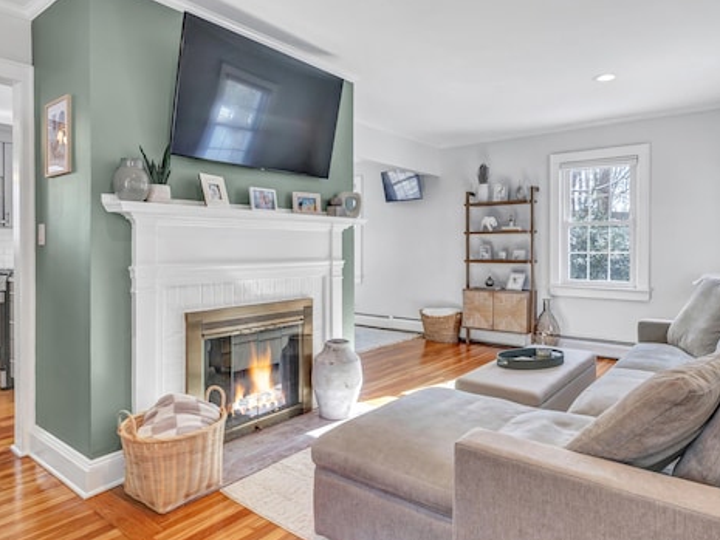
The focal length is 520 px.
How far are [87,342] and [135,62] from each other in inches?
53.3

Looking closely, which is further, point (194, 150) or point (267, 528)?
point (194, 150)

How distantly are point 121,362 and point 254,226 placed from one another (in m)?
1.05

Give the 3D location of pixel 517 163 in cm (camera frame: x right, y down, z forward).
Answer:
(175, -119, 589)

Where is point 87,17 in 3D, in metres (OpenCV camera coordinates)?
(-1.23, -1.14, 2.27)

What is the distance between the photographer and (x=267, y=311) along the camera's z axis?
3.12 metres

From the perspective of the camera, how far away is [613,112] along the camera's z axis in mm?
4955

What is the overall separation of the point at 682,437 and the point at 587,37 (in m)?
2.69

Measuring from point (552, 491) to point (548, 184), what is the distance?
4.89 m

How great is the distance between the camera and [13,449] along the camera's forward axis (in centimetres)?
273

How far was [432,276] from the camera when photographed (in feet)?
21.6

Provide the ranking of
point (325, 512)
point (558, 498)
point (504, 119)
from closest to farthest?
point (558, 498), point (325, 512), point (504, 119)

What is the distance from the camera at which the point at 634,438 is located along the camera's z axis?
1295mm

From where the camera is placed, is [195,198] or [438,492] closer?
[438,492]

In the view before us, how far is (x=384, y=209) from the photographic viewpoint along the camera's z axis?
703 cm

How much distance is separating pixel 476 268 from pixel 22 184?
481 centimetres

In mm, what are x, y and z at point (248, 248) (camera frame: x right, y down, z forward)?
(-655, -126, 2996)

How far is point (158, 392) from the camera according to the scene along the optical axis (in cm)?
253

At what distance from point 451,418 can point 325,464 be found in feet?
1.71

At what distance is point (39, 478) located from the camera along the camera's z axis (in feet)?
7.92

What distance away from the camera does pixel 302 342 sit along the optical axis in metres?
3.41

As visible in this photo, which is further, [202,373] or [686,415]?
[202,373]

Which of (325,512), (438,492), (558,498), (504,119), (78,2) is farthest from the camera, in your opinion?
(504,119)
